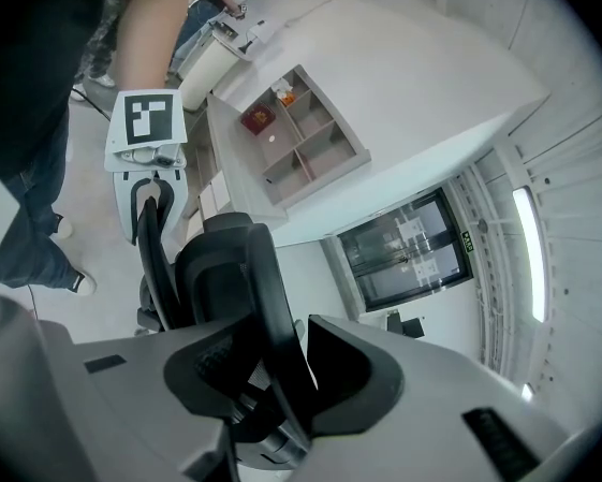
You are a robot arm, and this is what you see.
From the viewpoint of this shot, is point (395, 128) under 0.5 m away? Answer: No
If you stretched a string from point (395, 128) straight to point (187, 100), how long would it be (m)? Digits only. Answer: 1.76
Which is farther from the spot the photo was taken from, point (420, 293) or point (307, 195)? Answer: point (420, 293)
For this image, determine the depth of point (187, 100). In m, please. Digits only. Answer: 1.02
